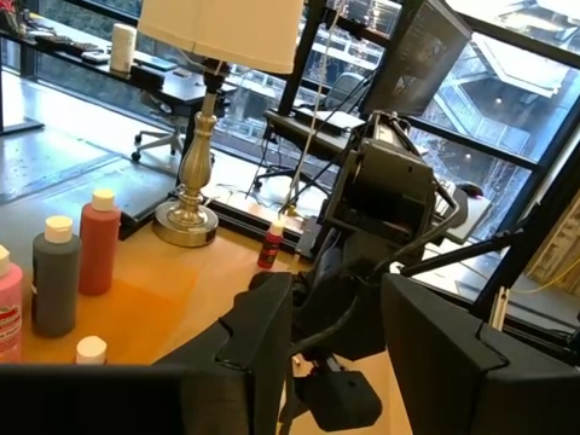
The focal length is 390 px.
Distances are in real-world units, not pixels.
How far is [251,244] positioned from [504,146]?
10.637ft

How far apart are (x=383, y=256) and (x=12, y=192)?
2.49 meters

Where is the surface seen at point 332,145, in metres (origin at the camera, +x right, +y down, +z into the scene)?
(0.138, -0.229, 1.250)

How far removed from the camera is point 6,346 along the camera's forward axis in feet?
1.37

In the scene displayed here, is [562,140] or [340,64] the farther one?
[562,140]

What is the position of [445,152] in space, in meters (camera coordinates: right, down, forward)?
(1.387, -0.577, 3.455)

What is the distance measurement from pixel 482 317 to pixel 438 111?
9.550ft

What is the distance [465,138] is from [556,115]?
73.3 cm

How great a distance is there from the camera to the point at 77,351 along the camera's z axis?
391mm

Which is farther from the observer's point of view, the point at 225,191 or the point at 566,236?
the point at 566,236

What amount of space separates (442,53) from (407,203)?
1.28m

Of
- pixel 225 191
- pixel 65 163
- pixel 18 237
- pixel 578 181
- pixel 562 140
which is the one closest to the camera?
pixel 578 181

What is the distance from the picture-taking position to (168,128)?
11.770 feet

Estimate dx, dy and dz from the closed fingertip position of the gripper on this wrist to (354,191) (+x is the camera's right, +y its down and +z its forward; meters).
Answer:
(0.040, -0.041, 0.207)

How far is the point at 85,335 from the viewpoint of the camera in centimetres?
52.6

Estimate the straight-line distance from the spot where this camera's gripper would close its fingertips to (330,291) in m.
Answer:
0.17

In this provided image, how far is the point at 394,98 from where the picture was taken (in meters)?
1.31

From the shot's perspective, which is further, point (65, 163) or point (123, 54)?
point (65, 163)

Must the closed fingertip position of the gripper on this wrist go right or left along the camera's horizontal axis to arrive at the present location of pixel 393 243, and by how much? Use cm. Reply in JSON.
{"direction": "right", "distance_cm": 6.7}

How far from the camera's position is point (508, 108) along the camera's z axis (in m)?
3.24

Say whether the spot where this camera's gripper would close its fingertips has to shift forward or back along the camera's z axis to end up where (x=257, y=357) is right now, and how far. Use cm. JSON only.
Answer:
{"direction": "back", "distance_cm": 4.6}

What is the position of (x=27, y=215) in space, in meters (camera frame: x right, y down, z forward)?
(-1.366, -0.009, 2.051)

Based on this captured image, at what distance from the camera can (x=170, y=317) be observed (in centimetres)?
60.1

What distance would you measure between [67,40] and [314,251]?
81.38 inches

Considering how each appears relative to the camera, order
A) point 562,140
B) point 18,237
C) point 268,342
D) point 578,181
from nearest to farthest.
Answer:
point 268,342
point 578,181
point 18,237
point 562,140

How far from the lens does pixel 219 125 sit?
11.761 feet

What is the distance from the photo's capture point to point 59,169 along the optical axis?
2.55 m
